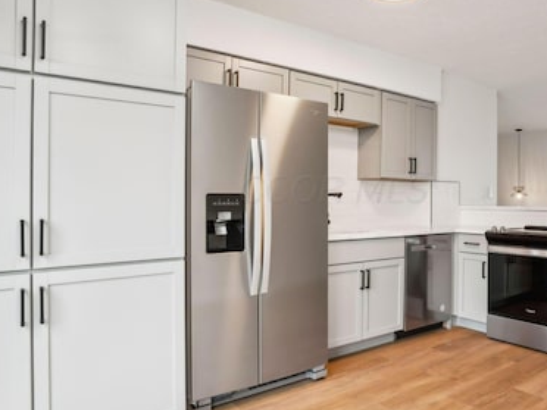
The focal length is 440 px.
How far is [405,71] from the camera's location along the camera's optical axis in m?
4.01

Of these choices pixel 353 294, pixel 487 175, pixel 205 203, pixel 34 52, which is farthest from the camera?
pixel 487 175

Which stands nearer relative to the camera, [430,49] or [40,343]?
[40,343]

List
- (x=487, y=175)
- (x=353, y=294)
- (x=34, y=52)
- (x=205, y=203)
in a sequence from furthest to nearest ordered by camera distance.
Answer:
1. (x=487, y=175)
2. (x=353, y=294)
3. (x=205, y=203)
4. (x=34, y=52)

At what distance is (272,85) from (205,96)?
903 millimetres

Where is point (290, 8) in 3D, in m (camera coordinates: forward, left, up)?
(3.06, -0.13, 1.38)

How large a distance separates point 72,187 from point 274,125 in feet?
3.73

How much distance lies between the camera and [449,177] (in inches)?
176

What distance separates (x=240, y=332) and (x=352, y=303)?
110 cm

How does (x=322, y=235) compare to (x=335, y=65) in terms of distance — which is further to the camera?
(x=335, y=65)

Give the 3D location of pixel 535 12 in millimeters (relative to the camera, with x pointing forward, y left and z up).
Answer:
(2860, -1852, 1361)

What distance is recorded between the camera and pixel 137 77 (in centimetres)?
218

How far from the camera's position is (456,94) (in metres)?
4.53

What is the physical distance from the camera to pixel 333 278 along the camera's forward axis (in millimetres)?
3284

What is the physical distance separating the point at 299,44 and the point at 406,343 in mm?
2610

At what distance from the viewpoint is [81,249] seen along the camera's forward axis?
209 cm

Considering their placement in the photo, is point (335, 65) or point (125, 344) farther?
point (335, 65)

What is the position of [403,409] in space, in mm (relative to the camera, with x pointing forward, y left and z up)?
(2548, -767, -1190)

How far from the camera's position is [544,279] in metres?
3.35

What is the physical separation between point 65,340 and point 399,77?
130 inches

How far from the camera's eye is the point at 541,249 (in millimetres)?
3345

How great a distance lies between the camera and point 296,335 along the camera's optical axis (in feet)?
9.28

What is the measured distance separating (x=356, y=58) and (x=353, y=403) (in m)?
2.66
